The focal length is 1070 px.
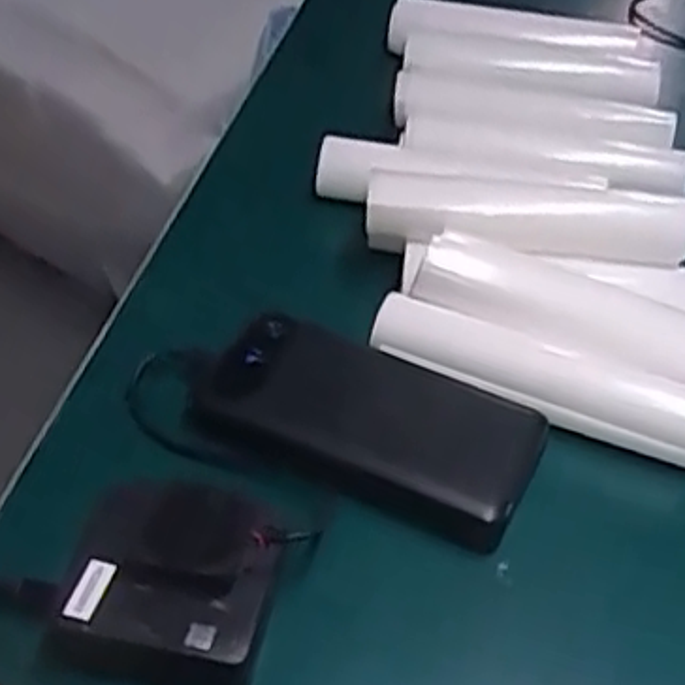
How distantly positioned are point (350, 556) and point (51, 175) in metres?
0.909

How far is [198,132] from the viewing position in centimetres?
118.6

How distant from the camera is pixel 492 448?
0.478m

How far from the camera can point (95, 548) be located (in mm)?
414

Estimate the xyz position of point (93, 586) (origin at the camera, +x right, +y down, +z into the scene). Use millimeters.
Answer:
(-94, 92, 401)

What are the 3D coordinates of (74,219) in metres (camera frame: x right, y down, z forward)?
(-0.315, -0.143, 1.289)

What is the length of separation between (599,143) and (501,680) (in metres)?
0.321

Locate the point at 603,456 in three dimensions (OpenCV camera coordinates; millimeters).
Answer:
(125, 54, 507)

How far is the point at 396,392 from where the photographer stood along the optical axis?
0.501 m

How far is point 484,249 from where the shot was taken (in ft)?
1.731

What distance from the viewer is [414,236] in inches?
21.55

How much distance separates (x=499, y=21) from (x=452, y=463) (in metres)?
0.334

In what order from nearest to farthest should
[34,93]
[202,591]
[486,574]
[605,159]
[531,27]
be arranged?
1. [202,591]
2. [486,574]
3. [605,159]
4. [531,27]
5. [34,93]

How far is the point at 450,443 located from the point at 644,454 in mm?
95

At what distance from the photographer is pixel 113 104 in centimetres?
118.9

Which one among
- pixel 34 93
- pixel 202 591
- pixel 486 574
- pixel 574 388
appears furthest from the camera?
pixel 34 93

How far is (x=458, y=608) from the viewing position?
17.39 inches

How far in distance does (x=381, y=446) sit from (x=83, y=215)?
877 mm

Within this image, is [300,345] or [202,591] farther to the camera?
[300,345]

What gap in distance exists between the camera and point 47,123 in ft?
3.858

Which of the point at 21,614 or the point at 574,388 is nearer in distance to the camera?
the point at 21,614

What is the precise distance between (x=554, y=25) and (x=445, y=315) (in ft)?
0.844

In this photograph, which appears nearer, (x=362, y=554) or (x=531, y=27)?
(x=362, y=554)
